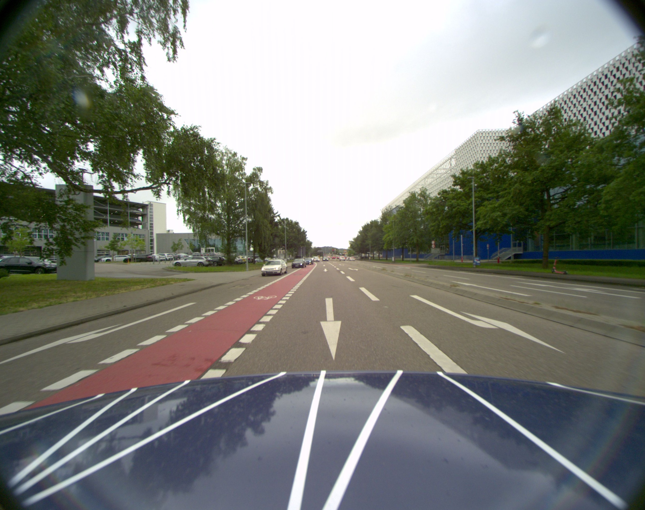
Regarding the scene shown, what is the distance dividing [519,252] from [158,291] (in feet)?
202

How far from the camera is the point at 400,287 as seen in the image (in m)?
11.0

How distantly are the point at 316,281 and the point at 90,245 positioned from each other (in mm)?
13581

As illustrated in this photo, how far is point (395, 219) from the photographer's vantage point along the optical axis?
192 ft

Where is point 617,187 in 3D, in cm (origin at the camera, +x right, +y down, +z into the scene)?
(1715, -409, 1323)

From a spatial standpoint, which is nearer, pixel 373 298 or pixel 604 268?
pixel 373 298

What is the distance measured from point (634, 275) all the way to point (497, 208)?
9.67 metres

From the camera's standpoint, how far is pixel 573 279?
13.9 m

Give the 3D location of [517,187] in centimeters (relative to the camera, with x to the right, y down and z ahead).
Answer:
(1675, -604, 1954)

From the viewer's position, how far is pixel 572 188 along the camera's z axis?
19.0 metres

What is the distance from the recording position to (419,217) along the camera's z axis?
47.2 meters

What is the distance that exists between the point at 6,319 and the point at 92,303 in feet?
6.95

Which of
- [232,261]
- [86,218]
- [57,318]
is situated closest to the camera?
[57,318]

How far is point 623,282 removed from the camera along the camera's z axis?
12.0 meters

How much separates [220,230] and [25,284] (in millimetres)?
15624

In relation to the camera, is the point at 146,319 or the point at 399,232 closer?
the point at 146,319

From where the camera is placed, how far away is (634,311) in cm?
632

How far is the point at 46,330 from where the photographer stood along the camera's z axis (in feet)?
17.8

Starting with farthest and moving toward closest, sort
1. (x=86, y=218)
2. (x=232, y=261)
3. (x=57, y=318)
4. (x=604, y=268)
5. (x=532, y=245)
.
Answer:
1. (x=532, y=245)
2. (x=232, y=261)
3. (x=604, y=268)
4. (x=86, y=218)
5. (x=57, y=318)

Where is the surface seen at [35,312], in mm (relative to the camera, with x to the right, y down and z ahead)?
(-9000, 1702, 7079)

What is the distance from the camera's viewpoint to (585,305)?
7.15 metres

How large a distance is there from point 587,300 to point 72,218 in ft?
73.8

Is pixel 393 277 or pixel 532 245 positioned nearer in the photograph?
pixel 393 277
